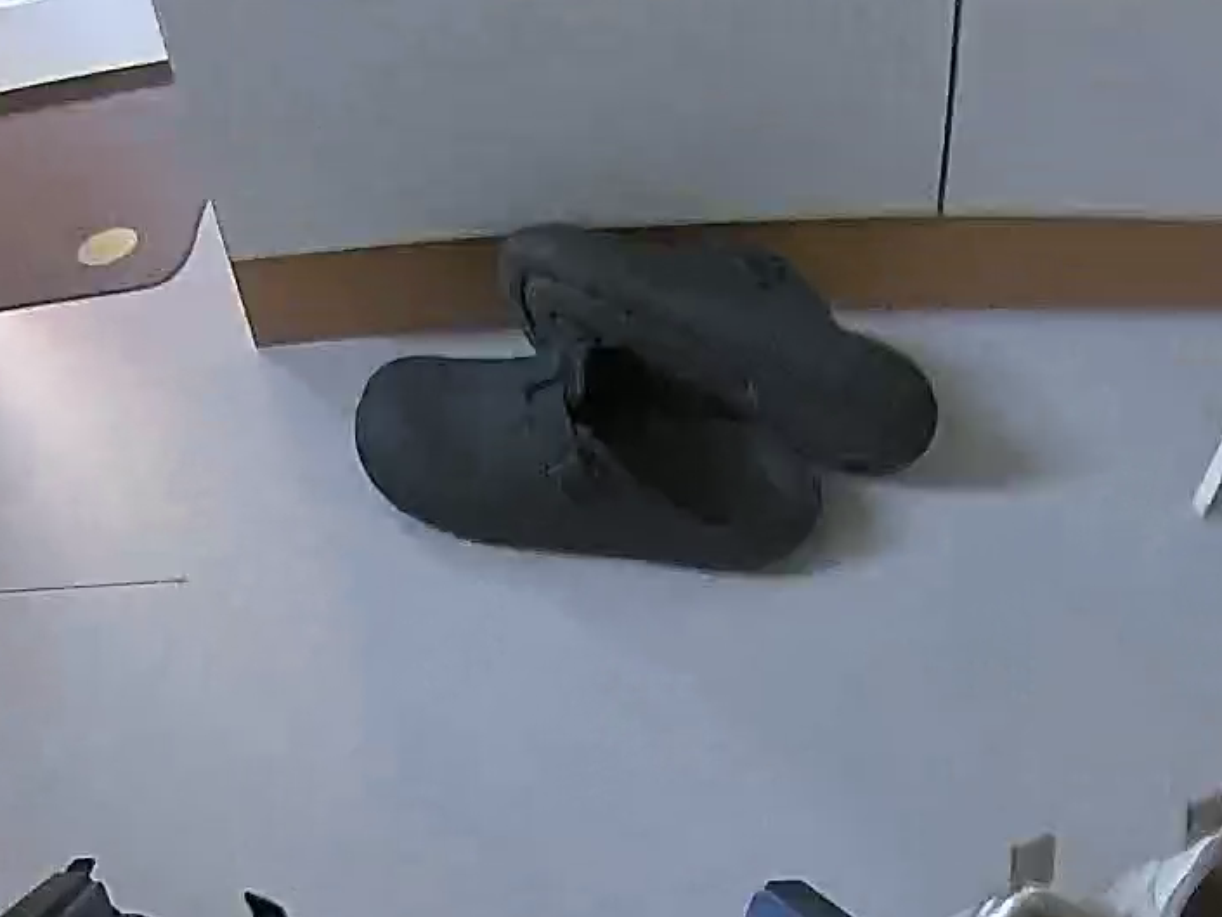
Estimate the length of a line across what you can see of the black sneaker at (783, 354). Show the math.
Physical size ≈ 28.8 cm
Opposite edges: (512, 237), (937, 420)
Apparent size = √((937 − 512)² + (420 − 237)²) = 463 px
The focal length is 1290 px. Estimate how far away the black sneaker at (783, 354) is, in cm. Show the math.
Distance from the camera = focal length × physical size / apparent size = 1290 × 28.8 / 463 = 80.2 cm
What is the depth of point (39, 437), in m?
0.93
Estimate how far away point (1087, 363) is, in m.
0.82
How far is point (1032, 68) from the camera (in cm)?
70.1
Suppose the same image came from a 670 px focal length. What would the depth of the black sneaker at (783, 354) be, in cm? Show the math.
Distance from the camera = focal length × physical size / apparent size = 670 × 28.8 / 463 = 41.7 cm
